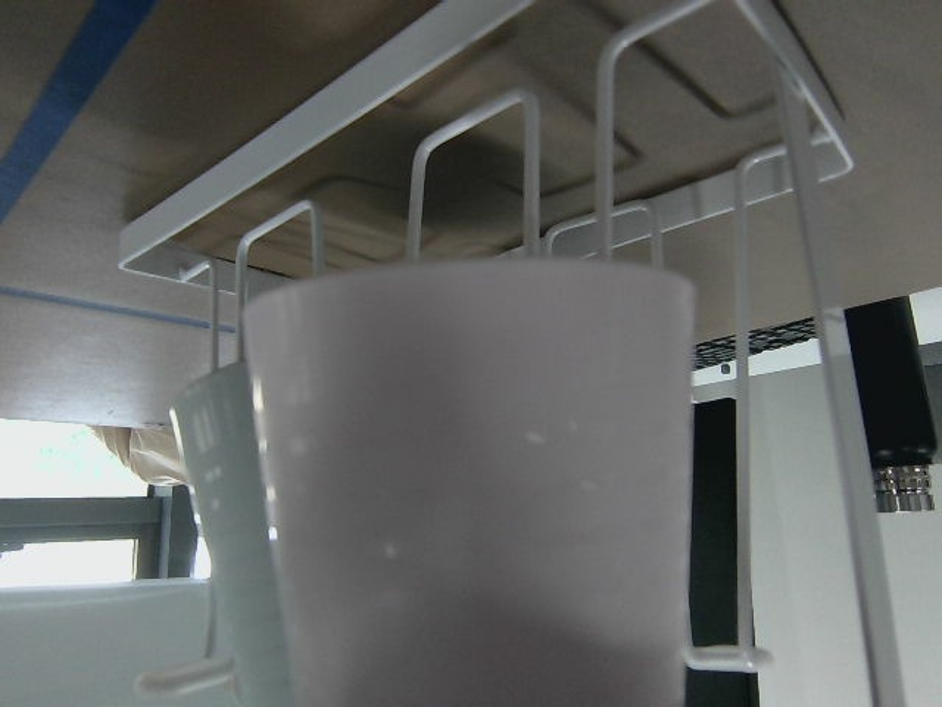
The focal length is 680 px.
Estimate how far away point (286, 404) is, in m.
0.107
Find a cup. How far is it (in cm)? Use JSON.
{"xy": [473, 426], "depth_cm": 9.5}
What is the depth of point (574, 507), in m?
0.097
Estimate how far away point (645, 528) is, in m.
0.104
